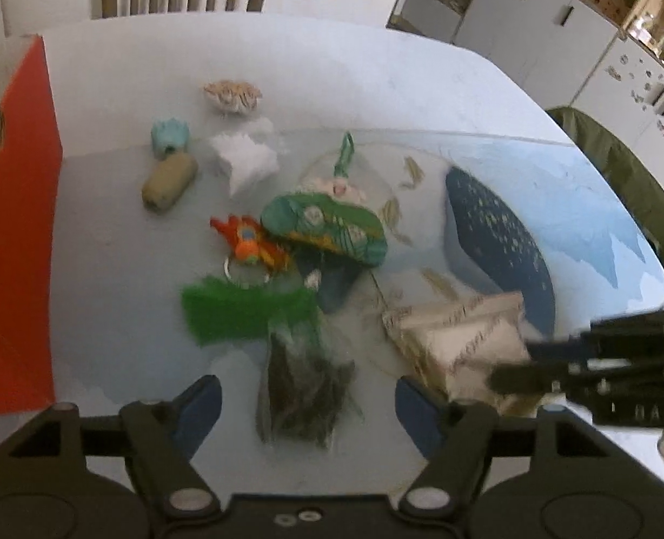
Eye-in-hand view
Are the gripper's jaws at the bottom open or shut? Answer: Open
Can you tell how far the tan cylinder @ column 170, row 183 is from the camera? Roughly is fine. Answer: 10 inches from the camera.
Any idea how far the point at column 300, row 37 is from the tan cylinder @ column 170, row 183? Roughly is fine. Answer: About 12 inches apart.
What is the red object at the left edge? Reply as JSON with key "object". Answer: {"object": "red box"}
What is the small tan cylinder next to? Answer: It is next to a small turquoise object.
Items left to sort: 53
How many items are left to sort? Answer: 53 items
